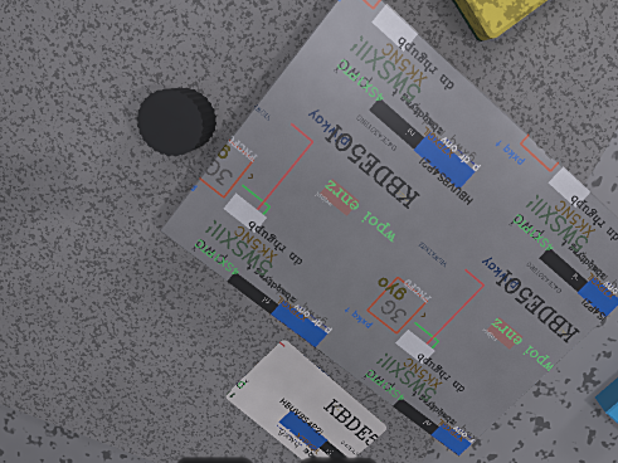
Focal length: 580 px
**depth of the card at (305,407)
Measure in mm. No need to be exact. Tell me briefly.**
Approximately 349mm.

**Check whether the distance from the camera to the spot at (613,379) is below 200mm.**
No.

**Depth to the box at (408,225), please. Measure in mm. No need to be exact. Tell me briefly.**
Maybe 293mm.

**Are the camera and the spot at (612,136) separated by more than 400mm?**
No.

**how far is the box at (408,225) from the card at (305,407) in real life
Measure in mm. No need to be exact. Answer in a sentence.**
They're about 133mm apart.

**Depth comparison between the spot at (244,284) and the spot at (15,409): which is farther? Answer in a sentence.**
The spot at (15,409), it's more distant.

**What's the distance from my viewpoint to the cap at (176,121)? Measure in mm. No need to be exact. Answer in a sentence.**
I'd say 285mm.

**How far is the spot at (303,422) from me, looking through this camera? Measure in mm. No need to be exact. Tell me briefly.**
Close to 352mm.

